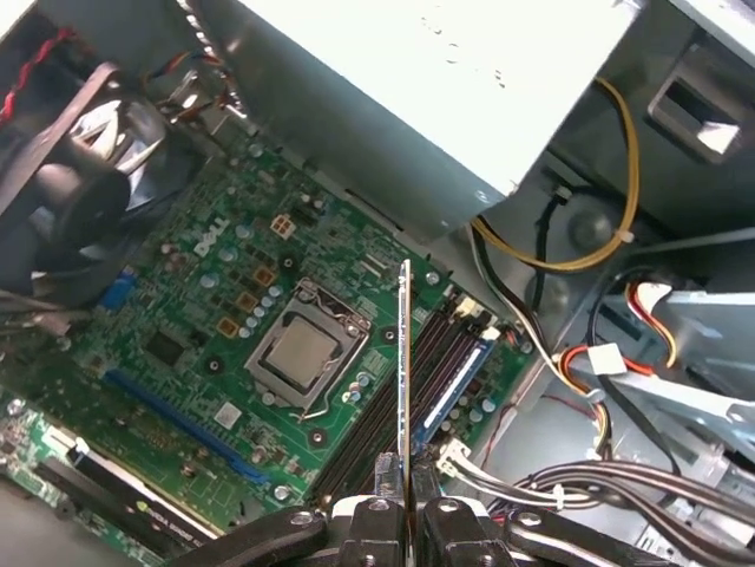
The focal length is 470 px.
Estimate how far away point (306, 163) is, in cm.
29.1
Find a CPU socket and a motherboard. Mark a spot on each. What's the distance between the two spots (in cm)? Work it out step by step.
CPU socket: at (313, 341), depth ≈ 27.6 cm
Motherboard: at (227, 375), depth ≈ 27.8 cm
Difference across the image ≈ 5.5 cm
Depth difference = 27.8 − 27.6 = 0.2 cm
Distance = √(difference across the image² + depth difference²) = √(5.5² + 0.2²) = 5.5 cm
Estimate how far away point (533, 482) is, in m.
0.245
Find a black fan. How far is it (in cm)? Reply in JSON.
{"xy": [92, 180], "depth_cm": 16.8}
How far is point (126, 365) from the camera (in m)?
0.274
